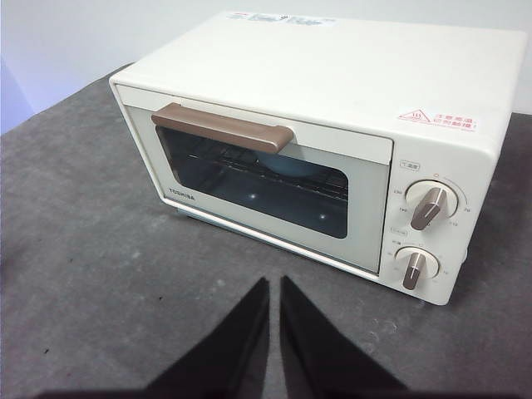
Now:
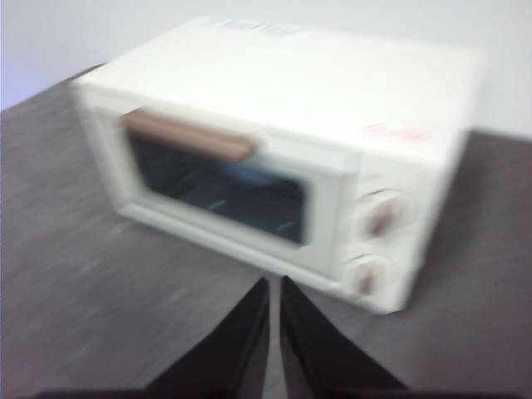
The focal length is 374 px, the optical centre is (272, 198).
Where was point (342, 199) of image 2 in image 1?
[380, 190]
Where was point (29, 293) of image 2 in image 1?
[75, 284]
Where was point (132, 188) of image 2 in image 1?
[168, 182]
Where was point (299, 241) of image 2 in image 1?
[335, 233]
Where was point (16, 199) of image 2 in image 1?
[60, 195]
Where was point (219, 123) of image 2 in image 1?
[251, 115]
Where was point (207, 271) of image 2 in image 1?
[243, 263]
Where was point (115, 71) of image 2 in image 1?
[148, 67]
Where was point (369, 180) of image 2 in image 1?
[410, 170]
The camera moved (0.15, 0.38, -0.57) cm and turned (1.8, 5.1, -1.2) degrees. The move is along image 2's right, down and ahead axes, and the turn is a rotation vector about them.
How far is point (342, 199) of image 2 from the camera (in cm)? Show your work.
Same point in image 1: (380, 190)
Lens distortion: small
Without the rotation = (380, 190) rotated by (-1.8, -5.1, 1.2) degrees = (345, 204)
Disparity in y = 204 - 199 = 5 px, too small to triangulate
Depth ≈ 30.8 cm
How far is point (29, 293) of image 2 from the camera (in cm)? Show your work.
Same point in image 1: (75, 284)
Lens distortion: small
Without the rotation = (75, 284) rotated by (-1.8, -5.1, 1.2) degrees = (26, 297)
Disparity in y = 297 - 293 = 4 px, too small to triangulate
Depth ≈ 43.5 cm
